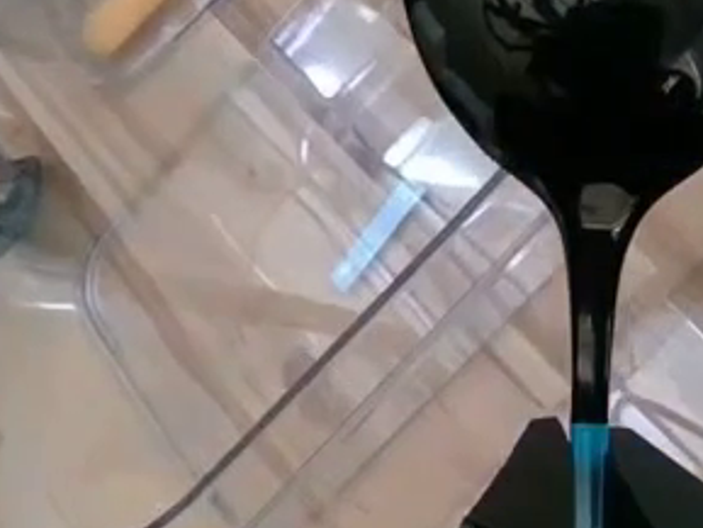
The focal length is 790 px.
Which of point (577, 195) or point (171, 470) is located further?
point (171, 470)

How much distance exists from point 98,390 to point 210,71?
0.437 feet

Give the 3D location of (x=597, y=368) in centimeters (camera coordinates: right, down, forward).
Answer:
(3.1, 1.3, 9.6)

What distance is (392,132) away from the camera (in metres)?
0.286

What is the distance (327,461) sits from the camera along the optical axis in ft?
0.894

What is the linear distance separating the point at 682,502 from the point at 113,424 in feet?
0.932

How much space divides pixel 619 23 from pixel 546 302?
0.164 m

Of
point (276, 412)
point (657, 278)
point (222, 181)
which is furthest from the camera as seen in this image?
point (222, 181)

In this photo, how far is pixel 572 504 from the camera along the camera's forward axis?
0.075m

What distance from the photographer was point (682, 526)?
0.067m

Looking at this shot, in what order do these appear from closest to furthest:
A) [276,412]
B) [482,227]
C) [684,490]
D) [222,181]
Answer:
[684,490], [482,227], [276,412], [222,181]

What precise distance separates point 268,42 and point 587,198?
25.1 cm

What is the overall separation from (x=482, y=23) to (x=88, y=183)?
0.294 metres

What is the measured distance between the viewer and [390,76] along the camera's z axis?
291 millimetres

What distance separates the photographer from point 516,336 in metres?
0.245

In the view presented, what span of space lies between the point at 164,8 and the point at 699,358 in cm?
26.2

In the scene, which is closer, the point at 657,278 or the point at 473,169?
the point at 657,278

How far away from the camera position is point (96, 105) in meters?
0.367

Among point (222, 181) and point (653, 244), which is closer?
point (653, 244)

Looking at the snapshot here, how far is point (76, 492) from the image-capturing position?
0.328 metres

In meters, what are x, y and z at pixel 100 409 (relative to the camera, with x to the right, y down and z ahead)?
(-0.094, 0.058, 0.330)

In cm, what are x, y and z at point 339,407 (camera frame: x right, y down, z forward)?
(-0.3, 4.9, 27.4)

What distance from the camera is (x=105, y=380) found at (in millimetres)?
333
